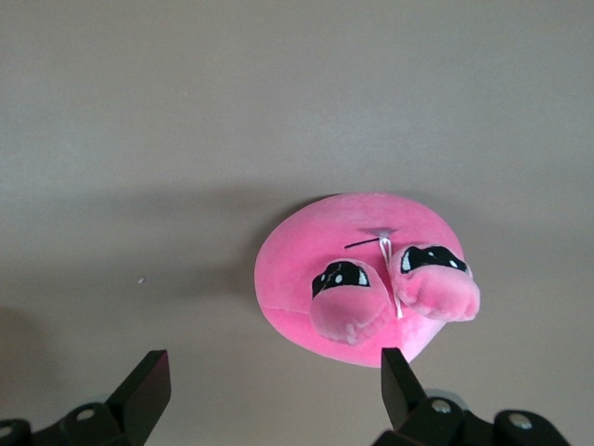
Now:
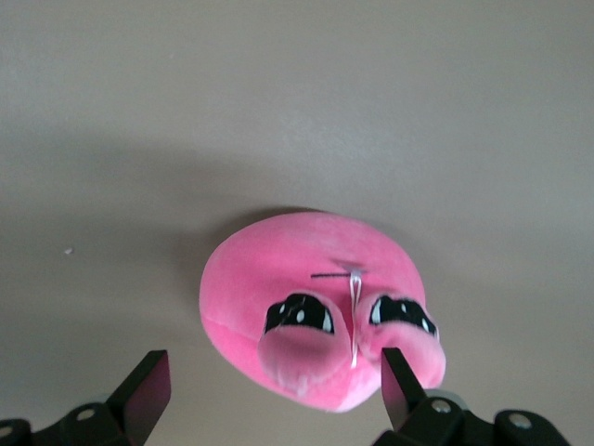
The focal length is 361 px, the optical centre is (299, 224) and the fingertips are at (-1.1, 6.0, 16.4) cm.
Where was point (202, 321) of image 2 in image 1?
[263, 311]
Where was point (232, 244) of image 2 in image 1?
[272, 239]
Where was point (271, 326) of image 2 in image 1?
[316, 293]
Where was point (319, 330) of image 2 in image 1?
[356, 286]
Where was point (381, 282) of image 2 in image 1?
[410, 238]
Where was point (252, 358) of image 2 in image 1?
[310, 330]
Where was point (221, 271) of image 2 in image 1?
[268, 264]
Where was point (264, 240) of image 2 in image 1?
[298, 228]
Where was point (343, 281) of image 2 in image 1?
[374, 245]
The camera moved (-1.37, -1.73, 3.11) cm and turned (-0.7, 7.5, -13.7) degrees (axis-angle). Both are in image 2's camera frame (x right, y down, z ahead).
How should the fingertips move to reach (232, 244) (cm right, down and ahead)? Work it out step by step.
Same point in image 1: (272, 239)
Lens distortion: small
Corrected for the turn = (272, 239) rotated by (0.7, -7.5, 13.7) degrees = (222, 222)
Disparity in y = 222 − 244 = -22 px
Pixels from centre = 222 − 224 = -2 px
Depth = (focal length × move down − pixels from centre × move ahead) / disparity = (361 × (-1.73) − (-2) × 3.11) / (-22) = (-624.53 − (-6.22)) / (-22) = -618.31 / (-22) = 28.1 cm
Right of the camera = (x − centre x) × depth / focal length = (232 − 299) × 28.1 / 361 = -5.2 cm
Down from the camera = (y − centre y) × depth / focal length = (244 − 224) × 28.1 / 361 = 1.6 cm
From the fingertips = (right, down, depth) − fingertips = (-5.2, 1.6, 28.1) − (-1.1, 6.0, 16.4) = (-4.1, -4.4, 11.7) cm
Between the fingers? no
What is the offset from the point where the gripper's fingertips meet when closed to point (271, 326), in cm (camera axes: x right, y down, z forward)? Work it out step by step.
Same point in image 1: (316, 293)
Lens distortion: small
Corrected for the turn = (316, 293) rotated by (0.7, -7.5, 13.7) degrees = (253, 285)
Disparity in y = 285 − 326 = -41 px
Pixels from centre = 285 − 224 = 61 px
Depth = (focal length × move down − pixels from centre × move ahead) / disparity = (361 × (-1.73) − 61 × 3.11) / (-41) = (-624.53 − 189.71) / (-41) = -814.24 / (-41) = 19.9 cm
Right of the camera = (x − centre x) × depth / focal length = (271 − 299) × 19.9 / 361 = -1.5 cm
Down from the camera = (y − centre y) × depth / focal length = (326 − 224) × 19.9 / 361 = 5.6 cm
From the fingertips = (right, down, depth) − fingertips = (-1.5, 5.6, 19.9) − (-1.1, 6.0, 16.4) = (-0.4, -0.4, 3.5) cm
Between the fingers? no
